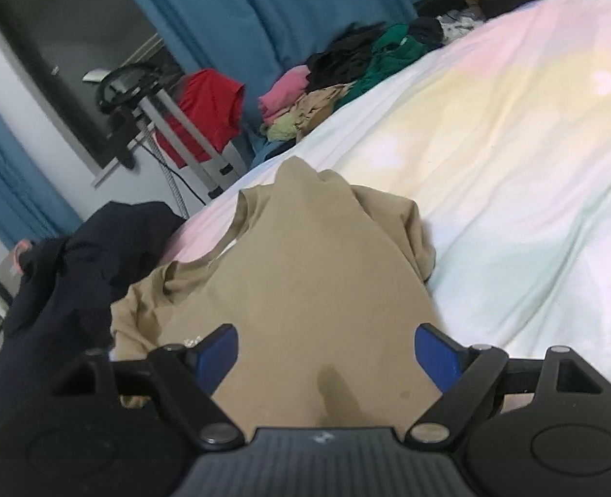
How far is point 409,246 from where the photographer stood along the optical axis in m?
0.24

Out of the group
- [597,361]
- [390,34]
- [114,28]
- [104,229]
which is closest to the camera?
[597,361]

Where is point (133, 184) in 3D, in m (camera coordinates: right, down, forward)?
(-0.911, -0.333, 1.731)

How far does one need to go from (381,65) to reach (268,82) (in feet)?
1.72

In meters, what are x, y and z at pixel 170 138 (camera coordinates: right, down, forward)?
(-0.432, -0.348, 1.059)

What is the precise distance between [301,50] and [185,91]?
0.54 metres

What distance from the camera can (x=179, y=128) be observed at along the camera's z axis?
117.8cm

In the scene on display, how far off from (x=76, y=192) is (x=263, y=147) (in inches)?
45.67

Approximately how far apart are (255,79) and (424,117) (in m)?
1.19

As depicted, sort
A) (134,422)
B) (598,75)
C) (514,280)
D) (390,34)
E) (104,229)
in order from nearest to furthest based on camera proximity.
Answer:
(134,422) < (514,280) < (598,75) < (104,229) < (390,34)

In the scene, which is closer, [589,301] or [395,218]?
[589,301]

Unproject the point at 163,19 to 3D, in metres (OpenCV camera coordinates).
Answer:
(-0.611, -0.953, 1.205)

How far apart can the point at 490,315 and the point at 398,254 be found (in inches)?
2.71

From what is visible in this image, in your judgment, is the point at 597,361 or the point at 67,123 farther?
the point at 67,123

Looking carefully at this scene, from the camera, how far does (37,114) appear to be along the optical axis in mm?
1468

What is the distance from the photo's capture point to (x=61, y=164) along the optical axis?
1630mm

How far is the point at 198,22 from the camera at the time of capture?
124.5 centimetres

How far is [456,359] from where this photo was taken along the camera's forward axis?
9.3 cm

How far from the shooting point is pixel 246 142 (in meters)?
1.42

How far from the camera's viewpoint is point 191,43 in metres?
1.30

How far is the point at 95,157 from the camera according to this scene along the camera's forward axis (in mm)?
1679

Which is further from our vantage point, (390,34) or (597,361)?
(390,34)

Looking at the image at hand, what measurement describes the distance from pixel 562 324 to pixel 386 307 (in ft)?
0.34
